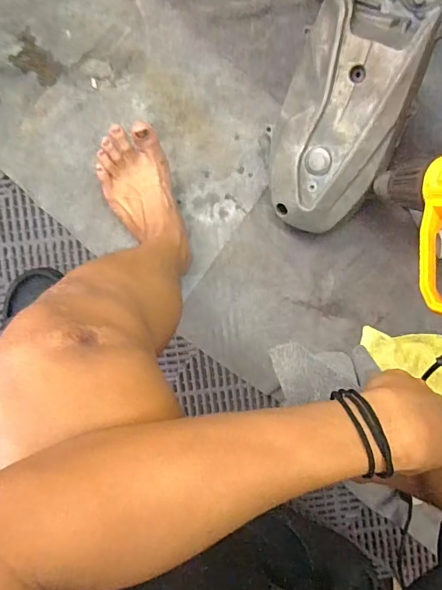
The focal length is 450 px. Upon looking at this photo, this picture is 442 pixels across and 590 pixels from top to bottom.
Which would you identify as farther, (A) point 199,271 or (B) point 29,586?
(A) point 199,271

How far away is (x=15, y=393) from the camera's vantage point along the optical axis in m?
0.261

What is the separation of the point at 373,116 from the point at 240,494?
1.717ft

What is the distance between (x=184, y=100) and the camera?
75.1 centimetres

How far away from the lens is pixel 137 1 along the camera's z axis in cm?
74.4

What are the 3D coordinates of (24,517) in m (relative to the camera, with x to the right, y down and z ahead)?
(-0.087, 0.099, 0.203)

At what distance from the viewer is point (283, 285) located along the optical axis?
743 mm

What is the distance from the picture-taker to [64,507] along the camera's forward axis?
0.206m

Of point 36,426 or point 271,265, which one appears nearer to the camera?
point 36,426

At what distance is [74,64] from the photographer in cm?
74.7

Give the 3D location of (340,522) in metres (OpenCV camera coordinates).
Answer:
(0.209, 0.397, 0.747)

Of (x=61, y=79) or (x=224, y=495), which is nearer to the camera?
(x=224, y=495)

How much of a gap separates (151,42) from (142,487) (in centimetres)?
72.8

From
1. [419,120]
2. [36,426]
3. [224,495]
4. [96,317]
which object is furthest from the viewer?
[419,120]

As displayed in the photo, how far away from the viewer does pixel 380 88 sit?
57.4cm

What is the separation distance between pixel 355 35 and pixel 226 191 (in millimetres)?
287

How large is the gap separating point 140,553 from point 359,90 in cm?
58.3

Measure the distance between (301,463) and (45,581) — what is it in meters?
0.138

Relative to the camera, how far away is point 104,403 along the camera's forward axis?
264 millimetres

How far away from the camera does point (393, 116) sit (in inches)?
22.98

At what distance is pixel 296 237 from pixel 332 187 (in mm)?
131

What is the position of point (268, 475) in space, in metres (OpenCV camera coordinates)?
(0.027, 0.101, 0.245)

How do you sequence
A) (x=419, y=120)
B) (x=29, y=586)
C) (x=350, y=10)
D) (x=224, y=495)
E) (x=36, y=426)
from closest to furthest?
(x=29, y=586) → (x=224, y=495) → (x=36, y=426) → (x=350, y=10) → (x=419, y=120)
